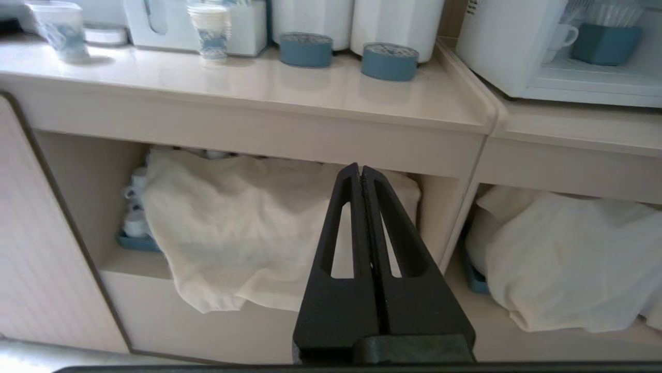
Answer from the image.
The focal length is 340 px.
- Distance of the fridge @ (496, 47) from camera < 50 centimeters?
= No.
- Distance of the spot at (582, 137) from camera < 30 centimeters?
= No.
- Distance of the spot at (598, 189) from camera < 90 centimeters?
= Yes.
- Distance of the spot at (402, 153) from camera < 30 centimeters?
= No.
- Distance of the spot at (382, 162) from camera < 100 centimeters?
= Yes.
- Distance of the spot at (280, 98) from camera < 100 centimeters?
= Yes.
